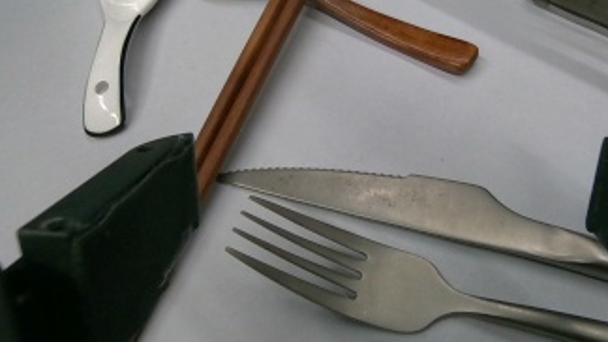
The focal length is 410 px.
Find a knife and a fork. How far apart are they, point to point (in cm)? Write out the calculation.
Knife: pixel (443, 207), depth ≈ 13.3 cm
Fork: pixel (396, 295), depth ≈ 11.8 cm
Gap across the image ≈ 2.8 cm
Depth gap = 13.3 - 11.8 = 1.5 cm
Straight-line distance = √(gap across the image² + depth gap²) = √(2.8² + 1.5²) = 3.2 cm
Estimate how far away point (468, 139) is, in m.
0.149
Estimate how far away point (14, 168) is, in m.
0.166
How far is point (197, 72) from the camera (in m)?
0.189
